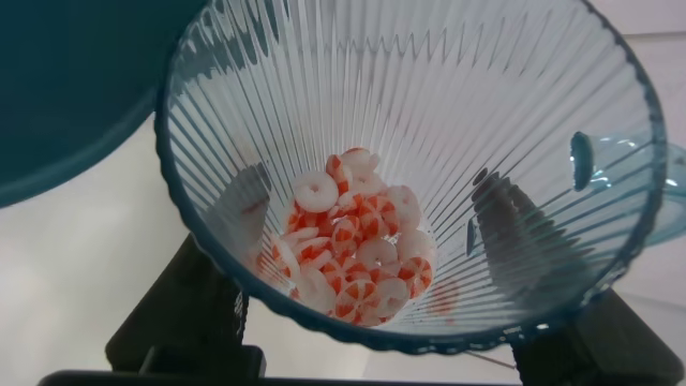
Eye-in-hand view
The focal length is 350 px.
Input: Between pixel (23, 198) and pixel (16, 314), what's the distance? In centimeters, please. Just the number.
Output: 10.4
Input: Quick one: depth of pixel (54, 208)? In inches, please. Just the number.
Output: 5.7
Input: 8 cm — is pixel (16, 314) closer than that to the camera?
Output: no
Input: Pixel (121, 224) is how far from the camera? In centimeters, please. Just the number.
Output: 17.3
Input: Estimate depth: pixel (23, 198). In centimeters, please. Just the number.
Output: 7.4
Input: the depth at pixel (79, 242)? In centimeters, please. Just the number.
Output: 15.7
